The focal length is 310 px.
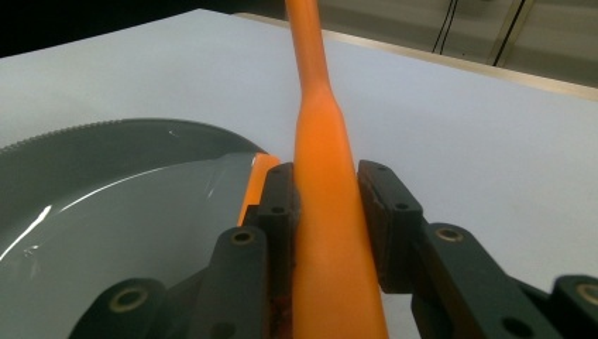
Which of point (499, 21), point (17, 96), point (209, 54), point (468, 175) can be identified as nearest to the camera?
point (468, 175)

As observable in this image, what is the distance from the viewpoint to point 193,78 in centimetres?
31.7

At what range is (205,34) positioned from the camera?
426 mm

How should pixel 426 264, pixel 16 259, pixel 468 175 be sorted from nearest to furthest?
pixel 426 264 → pixel 16 259 → pixel 468 175

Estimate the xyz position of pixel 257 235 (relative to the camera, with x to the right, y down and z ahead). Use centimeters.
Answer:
(-0.9, 1.5, 7.1)

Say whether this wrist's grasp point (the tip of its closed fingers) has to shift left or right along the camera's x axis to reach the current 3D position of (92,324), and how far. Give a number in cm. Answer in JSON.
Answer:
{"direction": "left", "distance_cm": 4.3}

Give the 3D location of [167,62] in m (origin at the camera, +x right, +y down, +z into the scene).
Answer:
(-0.150, -0.121, 0.348)

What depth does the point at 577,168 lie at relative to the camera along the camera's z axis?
21.5 cm

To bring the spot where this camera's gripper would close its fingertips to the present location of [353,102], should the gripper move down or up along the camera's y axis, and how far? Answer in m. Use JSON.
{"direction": "up", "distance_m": 0.068}

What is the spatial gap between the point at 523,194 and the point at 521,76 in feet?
0.900

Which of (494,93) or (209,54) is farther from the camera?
(209,54)

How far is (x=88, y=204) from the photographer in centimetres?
17.9

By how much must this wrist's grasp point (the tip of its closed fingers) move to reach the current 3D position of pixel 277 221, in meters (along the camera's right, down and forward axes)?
(-0.014, 0.006, -0.037)

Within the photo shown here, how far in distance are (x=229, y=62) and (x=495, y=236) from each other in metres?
0.306

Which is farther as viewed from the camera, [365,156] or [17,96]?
[17,96]

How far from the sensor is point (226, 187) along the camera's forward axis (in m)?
0.193

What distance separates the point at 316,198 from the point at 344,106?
19.8 centimetres

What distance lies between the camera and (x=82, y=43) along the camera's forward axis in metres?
0.393

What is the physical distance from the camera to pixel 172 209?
6.98 inches

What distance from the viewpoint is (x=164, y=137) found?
204 millimetres

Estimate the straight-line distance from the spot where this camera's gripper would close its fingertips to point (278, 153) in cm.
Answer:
11.3

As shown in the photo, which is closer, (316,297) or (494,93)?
(316,297)

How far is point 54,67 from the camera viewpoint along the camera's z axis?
33.3 cm

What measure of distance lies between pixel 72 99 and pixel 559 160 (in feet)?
1.325

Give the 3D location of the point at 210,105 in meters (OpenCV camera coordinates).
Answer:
(-0.078, -0.057, 0.274)

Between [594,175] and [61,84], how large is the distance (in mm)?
457

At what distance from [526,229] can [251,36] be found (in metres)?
0.385
